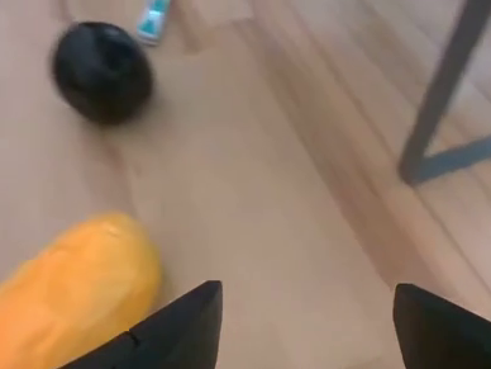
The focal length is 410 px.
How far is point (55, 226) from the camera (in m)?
0.22
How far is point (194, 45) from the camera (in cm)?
30.6
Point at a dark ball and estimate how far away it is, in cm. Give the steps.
Location: (101, 71)
Opposite edges: (73, 105), (130, 38)
Size in the image = √((130 - 73)² + (105 - 38)²) = 88 px
True size ≈ 5.2 cm
Depth = focal length × true size / size in the image = 410 × 5.2 / 88 = 24.2 cm
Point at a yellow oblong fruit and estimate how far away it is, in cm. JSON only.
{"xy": [76, 296], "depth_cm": 15.9}
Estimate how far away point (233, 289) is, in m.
0.21
